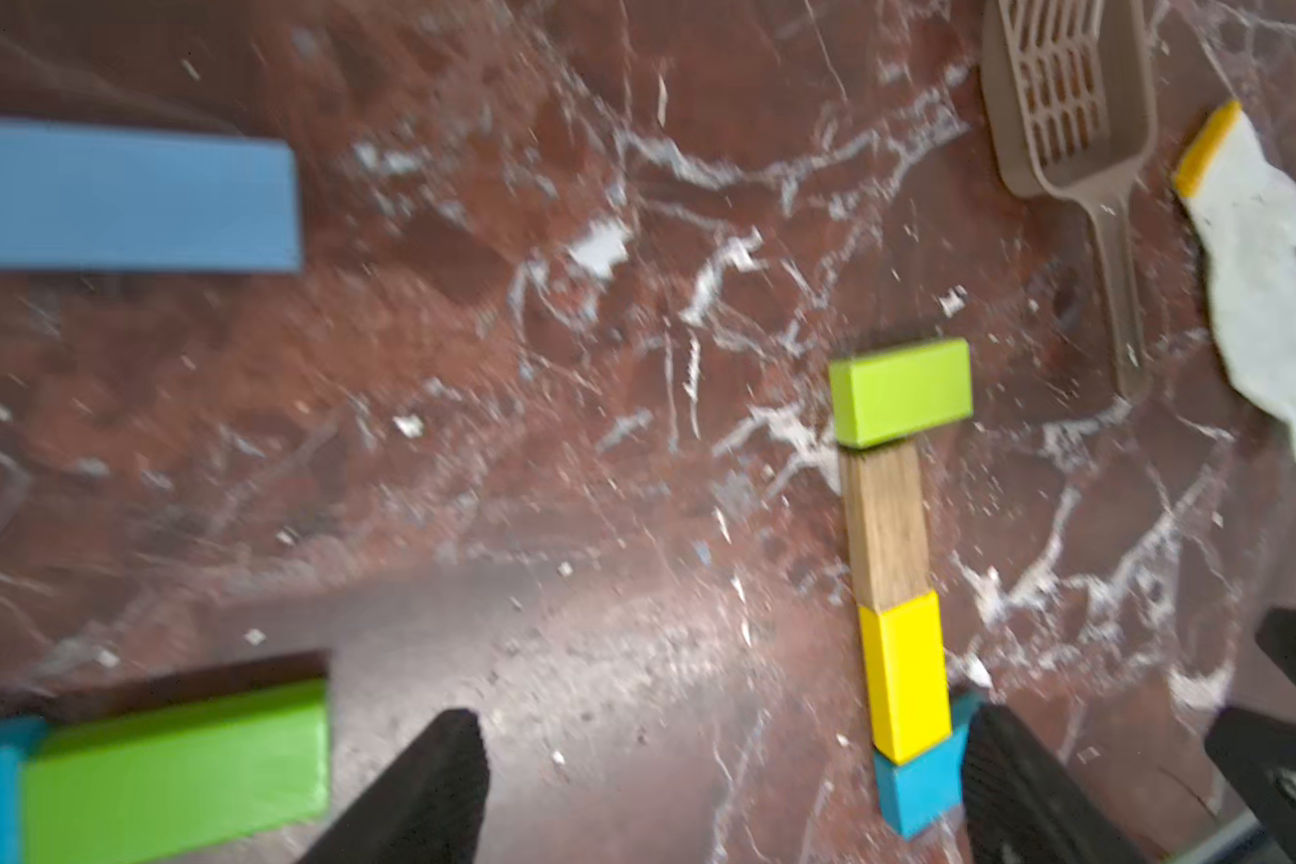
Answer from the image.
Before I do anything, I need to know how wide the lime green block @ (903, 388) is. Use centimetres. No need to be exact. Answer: 3 centimetres
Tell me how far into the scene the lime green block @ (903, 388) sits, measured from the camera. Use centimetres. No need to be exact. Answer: The lime green block @ (903, 388) sits about 26 centimetres away.
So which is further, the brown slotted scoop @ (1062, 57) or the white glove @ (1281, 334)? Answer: That's the white glove.
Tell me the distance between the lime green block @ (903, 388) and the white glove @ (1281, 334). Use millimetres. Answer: Estimated: 301 millimetres.
